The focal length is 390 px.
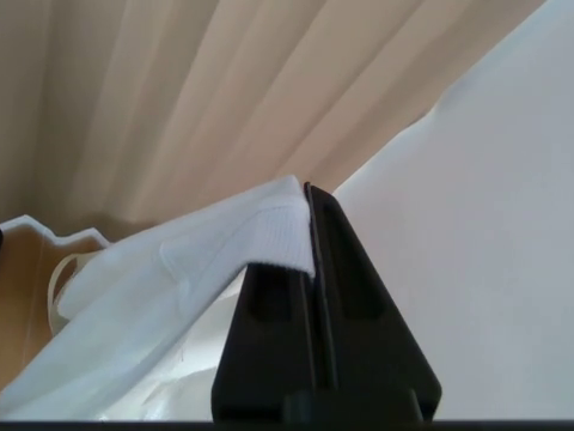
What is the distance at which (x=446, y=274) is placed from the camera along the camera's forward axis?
0.936m

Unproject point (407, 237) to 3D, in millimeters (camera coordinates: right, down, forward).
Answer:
(323, 59, 1047)

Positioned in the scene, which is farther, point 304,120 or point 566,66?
point 304,120

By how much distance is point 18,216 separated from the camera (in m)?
1.208

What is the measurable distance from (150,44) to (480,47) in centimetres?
72.9

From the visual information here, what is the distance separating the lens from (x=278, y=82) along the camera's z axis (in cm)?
88.8

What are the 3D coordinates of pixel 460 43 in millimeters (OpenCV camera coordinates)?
(395, -390, 880)

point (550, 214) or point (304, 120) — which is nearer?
point (550, 214)

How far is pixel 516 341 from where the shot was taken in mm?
789

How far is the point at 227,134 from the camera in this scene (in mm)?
1016

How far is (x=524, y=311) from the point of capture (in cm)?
78.2

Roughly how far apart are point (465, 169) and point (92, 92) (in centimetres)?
87.5

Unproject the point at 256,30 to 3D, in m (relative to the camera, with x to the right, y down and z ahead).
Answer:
(-0.061, -0.370, 0.764)

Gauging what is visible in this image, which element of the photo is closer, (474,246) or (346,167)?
(474,246)

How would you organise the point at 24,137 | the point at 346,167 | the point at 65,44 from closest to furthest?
the point at 65,44 → the point at 24,137 → the point at 346,167

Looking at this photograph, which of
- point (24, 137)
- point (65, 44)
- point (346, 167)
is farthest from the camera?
point (346, 167)

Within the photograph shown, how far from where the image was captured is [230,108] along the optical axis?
3.071ft

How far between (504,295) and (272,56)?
0.704 m

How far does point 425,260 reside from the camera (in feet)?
3.256

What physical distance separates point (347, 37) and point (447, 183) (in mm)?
427

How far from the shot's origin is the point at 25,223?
1.246 meters

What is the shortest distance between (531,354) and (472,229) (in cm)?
28.1

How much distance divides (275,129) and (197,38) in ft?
1.111
